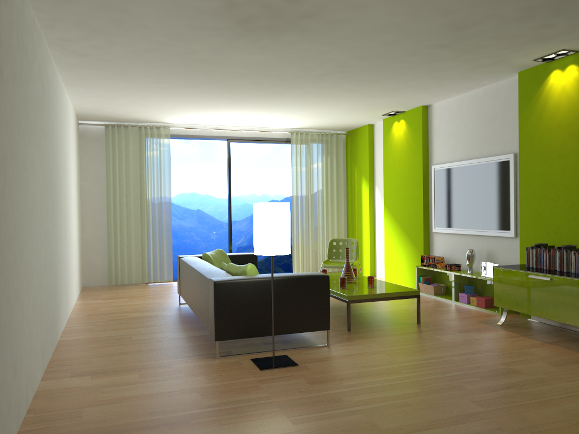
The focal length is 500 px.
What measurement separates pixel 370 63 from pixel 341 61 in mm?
304

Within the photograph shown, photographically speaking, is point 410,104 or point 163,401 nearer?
point 163,401

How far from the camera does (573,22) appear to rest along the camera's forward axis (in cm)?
398

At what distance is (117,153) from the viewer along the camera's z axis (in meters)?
8.00

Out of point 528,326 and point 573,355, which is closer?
point 573,355

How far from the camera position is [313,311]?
4.26 m

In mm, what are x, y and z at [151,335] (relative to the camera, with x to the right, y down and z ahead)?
(-1322, 1137, 4815)

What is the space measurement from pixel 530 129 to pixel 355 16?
8.50ft

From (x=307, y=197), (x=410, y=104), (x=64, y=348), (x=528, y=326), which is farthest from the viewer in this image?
(x=307, y=197)

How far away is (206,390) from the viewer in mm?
3311

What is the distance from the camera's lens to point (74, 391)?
3.34 meters

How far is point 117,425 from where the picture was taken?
279 cm

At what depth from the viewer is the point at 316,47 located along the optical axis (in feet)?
14.7

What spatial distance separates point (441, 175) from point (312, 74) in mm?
2520

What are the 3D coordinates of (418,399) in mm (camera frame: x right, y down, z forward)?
(795, 1131, 3101)

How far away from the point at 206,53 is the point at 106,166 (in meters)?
4.06

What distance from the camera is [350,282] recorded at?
5660mm

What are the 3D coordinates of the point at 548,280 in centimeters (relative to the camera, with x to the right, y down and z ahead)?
(228, 56, 443)

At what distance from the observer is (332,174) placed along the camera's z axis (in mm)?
9261

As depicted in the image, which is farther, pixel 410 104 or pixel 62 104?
pixel 410 104

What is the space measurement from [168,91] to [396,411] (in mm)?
4586

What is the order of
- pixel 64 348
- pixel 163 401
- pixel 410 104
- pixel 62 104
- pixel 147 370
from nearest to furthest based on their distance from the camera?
pixel 163 401
pixel 147 370
pixel 64 348
pixel 62 104
pixel 410 104

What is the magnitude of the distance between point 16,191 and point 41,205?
1.01m
